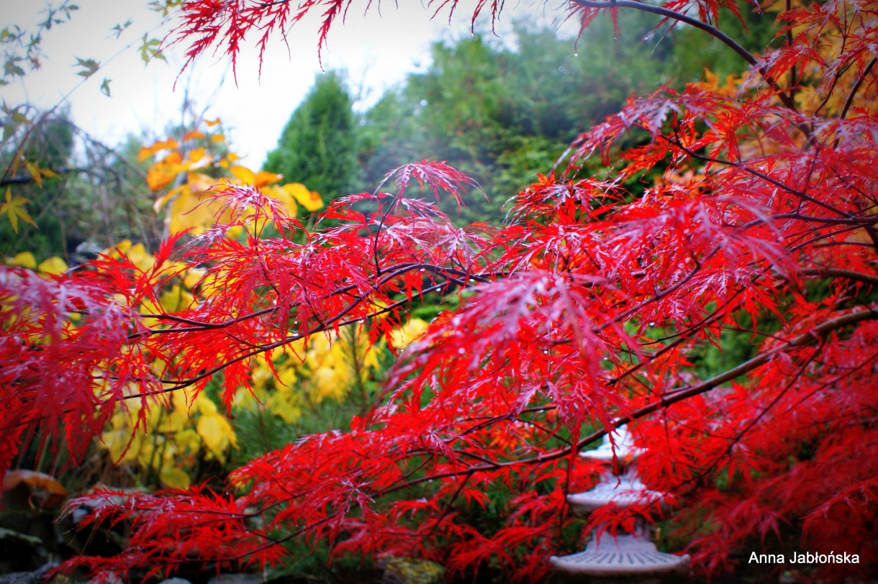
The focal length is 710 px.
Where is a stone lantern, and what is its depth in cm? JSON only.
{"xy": [622, 545], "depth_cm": 192.3}
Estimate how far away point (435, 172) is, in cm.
126.3
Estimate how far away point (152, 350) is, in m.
1.229
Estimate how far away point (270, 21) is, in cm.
131.8
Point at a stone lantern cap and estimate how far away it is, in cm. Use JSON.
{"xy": [621, 558], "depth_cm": 179.5}
